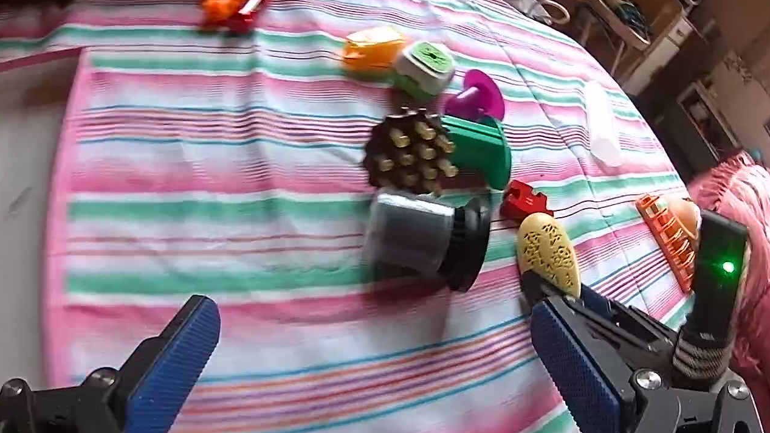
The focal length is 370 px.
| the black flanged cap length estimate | 5.6 centimetres |
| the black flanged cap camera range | 20.3 centimetres |
